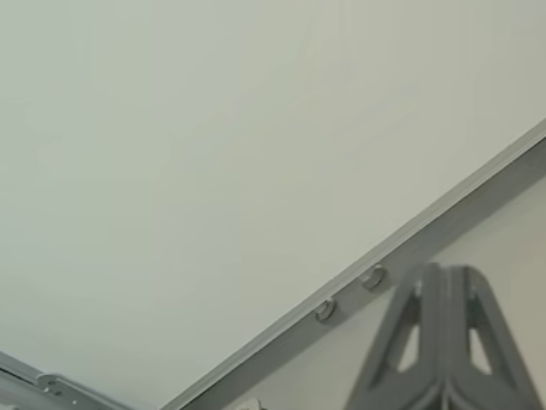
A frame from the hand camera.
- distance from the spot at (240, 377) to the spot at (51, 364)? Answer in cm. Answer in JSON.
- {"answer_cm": 28.0}
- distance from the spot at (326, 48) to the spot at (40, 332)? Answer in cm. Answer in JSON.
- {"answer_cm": 57.4}
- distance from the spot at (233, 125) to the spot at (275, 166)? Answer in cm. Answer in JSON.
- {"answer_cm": 6.8}
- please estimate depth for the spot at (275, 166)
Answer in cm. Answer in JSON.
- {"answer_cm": 84.5}
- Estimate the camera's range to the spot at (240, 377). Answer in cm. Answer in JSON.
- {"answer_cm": 114.0}
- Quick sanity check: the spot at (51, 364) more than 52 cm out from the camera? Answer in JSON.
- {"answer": true}
